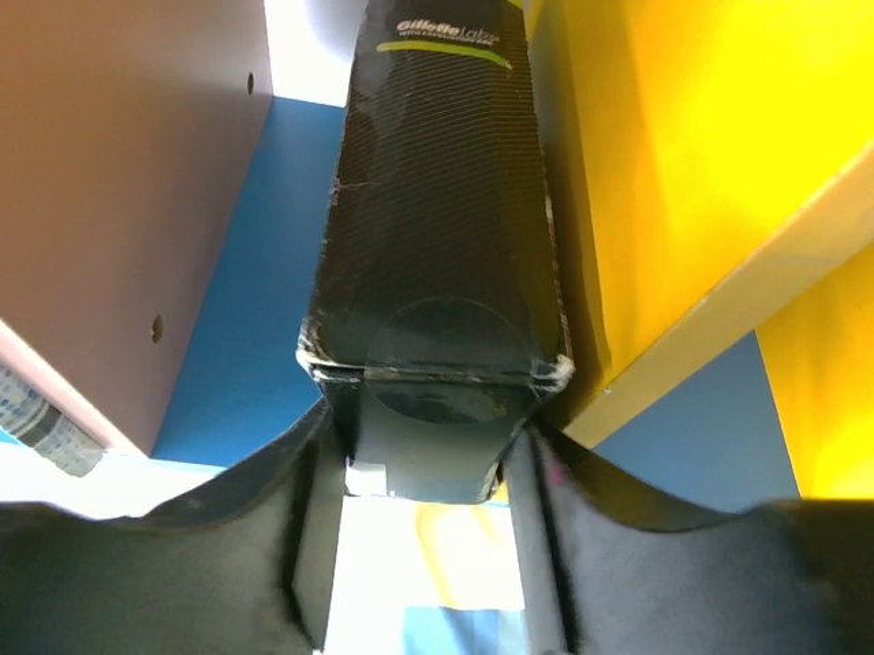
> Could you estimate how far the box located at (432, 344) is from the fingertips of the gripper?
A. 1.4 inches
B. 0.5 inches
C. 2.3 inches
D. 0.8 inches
C
